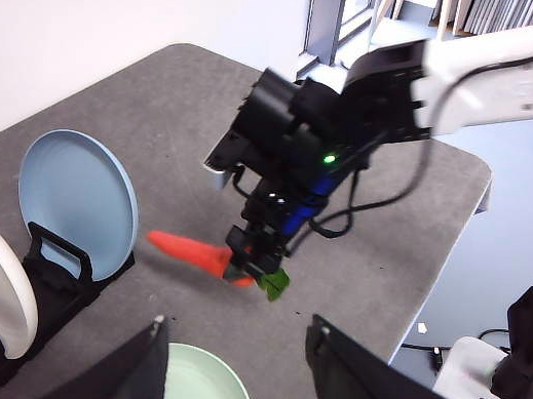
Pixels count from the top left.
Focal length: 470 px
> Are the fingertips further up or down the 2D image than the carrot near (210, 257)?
down
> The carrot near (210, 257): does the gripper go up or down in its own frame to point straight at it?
down
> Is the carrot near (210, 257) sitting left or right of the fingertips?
left
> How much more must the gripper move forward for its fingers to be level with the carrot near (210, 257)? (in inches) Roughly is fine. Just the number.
16
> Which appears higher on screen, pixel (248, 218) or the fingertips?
pixel (248, 218)
